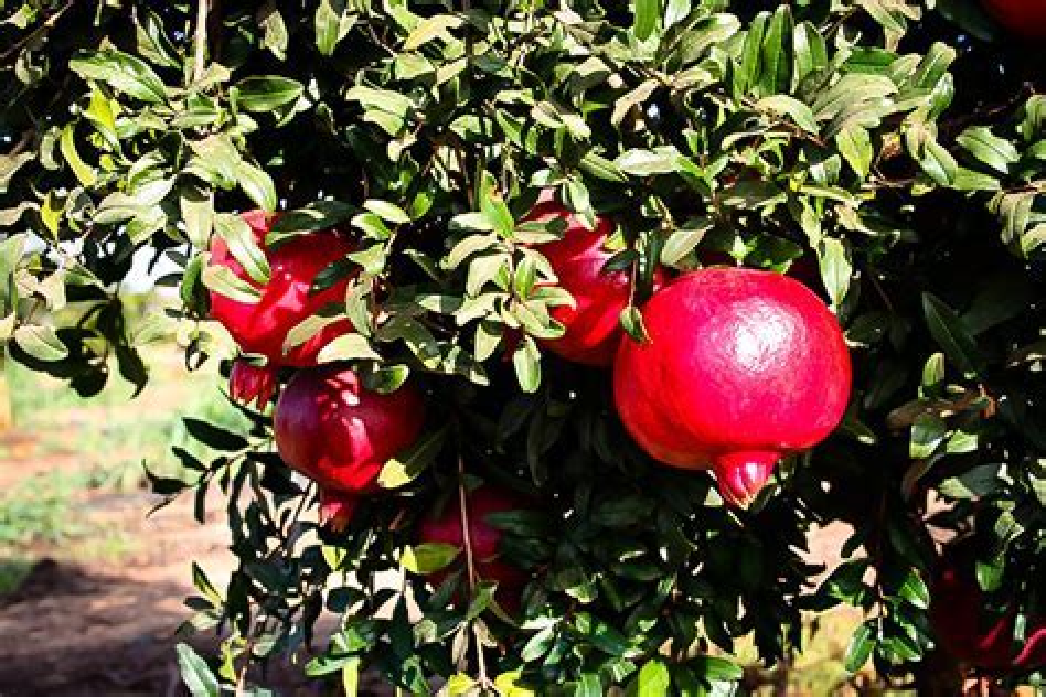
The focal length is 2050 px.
the red pomegranate at (733, 376) distance from viewpoint: 83.6 centimetres
estimated width of the red pomegranate at (733, 376): 9.7 centimetres
gripper opening for the green leaf at (120, 73): 1.6 centimetres
the green leaf at (120, 73) length estimate: 4.3 centimetres
the green leaf at (120, 73) camera distance: 87.6 centimetres
